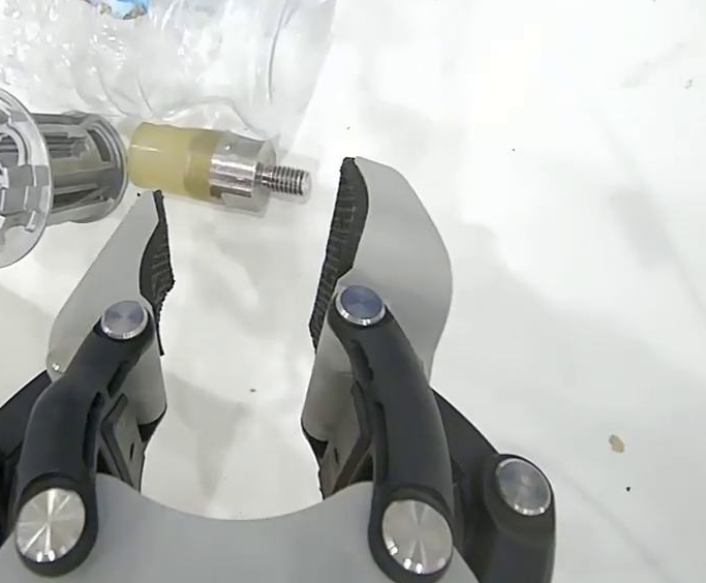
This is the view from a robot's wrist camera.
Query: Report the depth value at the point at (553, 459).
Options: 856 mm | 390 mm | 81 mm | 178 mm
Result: 178 mm
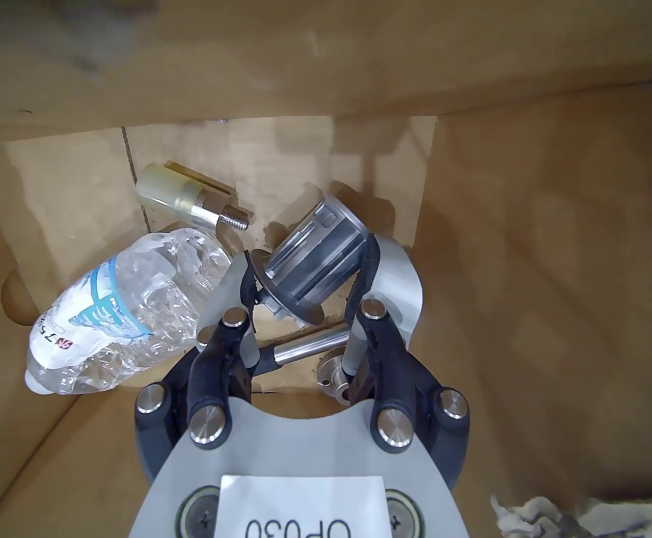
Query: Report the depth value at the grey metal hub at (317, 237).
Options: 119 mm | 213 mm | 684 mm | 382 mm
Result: 119 mm
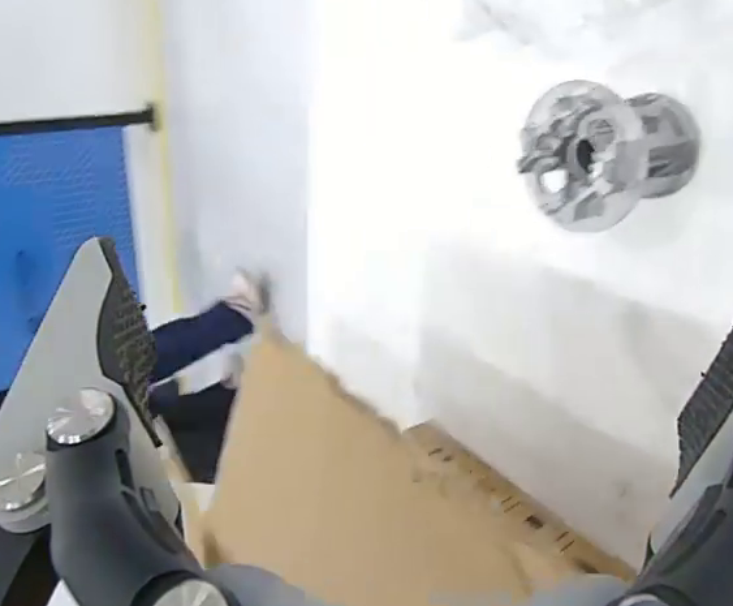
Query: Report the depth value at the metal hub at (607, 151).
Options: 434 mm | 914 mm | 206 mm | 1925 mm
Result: 206 mm
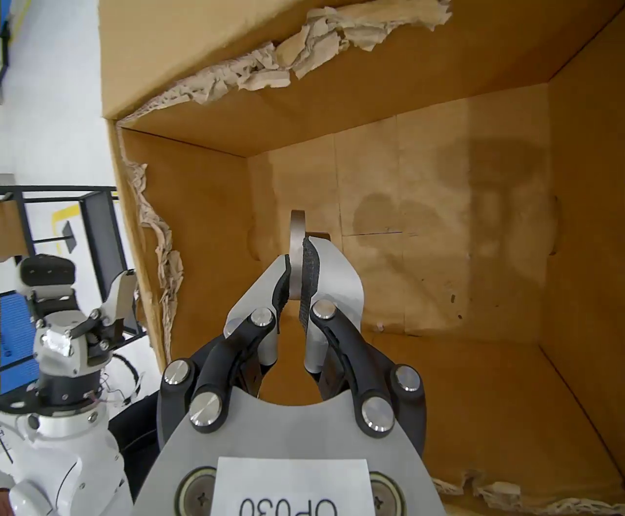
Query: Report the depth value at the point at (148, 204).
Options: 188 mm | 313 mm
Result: 188 mm
